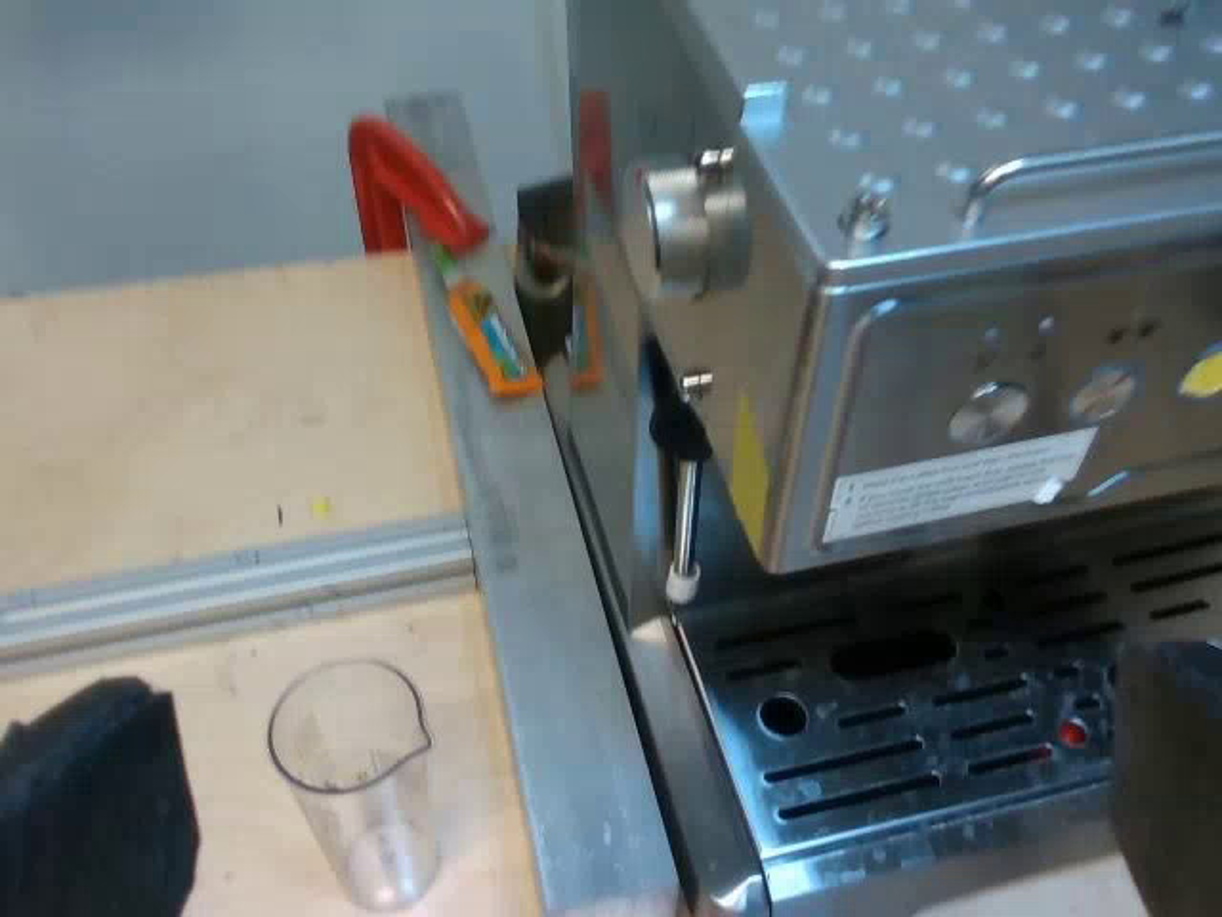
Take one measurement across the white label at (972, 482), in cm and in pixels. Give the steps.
Real size ≈ 6.7 cm
Opposite edges: (829, 511), (1080, 462)
Size in pixels = √((1080 − 829)² + (511 − 462)²) = 256 px
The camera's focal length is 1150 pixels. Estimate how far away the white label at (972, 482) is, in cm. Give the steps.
Distance = focal length × real size ÷ size in pixels = 1150 × 6.7 ÷ 256 = 30.1 cm
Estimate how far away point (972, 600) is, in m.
0.507
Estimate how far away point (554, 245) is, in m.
0.634
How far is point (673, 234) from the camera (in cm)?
29.9
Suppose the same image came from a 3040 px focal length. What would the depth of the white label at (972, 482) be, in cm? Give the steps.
Distance = focal length × real size ÷ size in pixels = 3040 × 6.7 ÷ 256 = 79.6 cm
